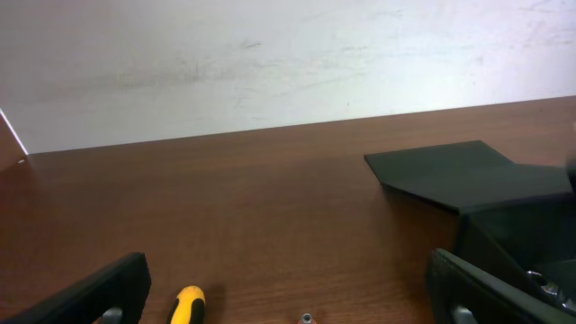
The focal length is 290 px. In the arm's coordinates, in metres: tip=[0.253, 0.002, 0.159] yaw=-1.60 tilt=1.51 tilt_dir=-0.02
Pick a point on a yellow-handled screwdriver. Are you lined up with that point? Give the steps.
Yellow-handled screwdriver: at (191, 301)
Spot straight below the gripper: below the image
Gap right in the image ~ -0.095 m
Gap up in the image ~ 0.088 m
Image right, in the arm's axes = (cos(yaw), sin(yaw)) = (cos(-1.60), sin(-1.60)) = (-0.029, -1.000)
Image up, in the arm's axes = (-sin(yaw), cos(yaw)) = (1.000, -0.029)
Move = gap right * image right + gap up * image up = -0.095 * (-0.029, -1.000) + 0.088 * (1.000, -0.029) = (0.091, 0.092) m
New position = tip + move = (0.253, 0.002) + (0.091, 0.092) = (0.344, 0.094) m
Distance to move = sqrt(0.091**2 + 0.092**2) = 0.129 m
Lined up (within 0.02 m)? 0.129 >= 0.02, so no
